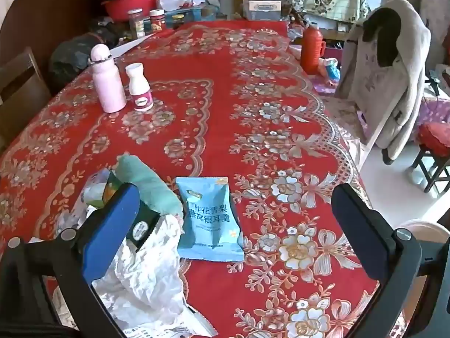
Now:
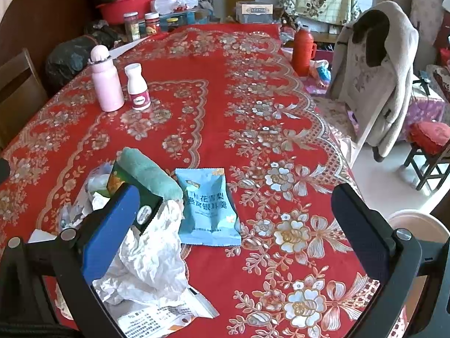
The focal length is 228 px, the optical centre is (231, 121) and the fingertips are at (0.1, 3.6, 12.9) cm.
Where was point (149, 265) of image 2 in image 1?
[146, 283]
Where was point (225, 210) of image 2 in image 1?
[228, 224]
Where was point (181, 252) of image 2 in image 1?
[180, 267]
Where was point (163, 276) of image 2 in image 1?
[159, 296]
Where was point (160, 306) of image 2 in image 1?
[155, 328]
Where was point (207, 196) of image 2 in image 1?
[209, 208]
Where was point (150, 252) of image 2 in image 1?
[147, 269]
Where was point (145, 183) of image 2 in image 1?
[142, 197]
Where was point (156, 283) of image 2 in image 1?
[153, 302]
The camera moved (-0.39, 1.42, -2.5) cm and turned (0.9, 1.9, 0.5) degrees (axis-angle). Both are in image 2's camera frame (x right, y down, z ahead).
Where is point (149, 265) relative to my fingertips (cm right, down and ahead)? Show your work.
Match in image 1: (146, 283)
Lens distortion: too large to triangulate
Depth ~ 19.1 cm
Right of the camera ~ -8.5 cm
Down from the camera ~ 15.0 cm
From the fingertips = (right, down, depth) - fingertips = (-8.5, 15.0, 19.1) - (0.1, 3.6, 12.9) = (-8.6, 11.4, 6.2) cm
Between the fingers? no
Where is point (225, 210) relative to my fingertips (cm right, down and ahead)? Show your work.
Match in image 1: (228, 224)
Lens distortion: too large to triangulate
Depth ~ 28.8 cm
Right of the camera ~ -0.8 cm
Down from the camera ~ 12.0 cm
From the fingertips = (right, down, depth) - fingertips = (-0.8, 12.0, 28.8) - (0.1, 3.6, 12.9) = (-0.9, 8.4, 15.9) cm
Between the fingers? no
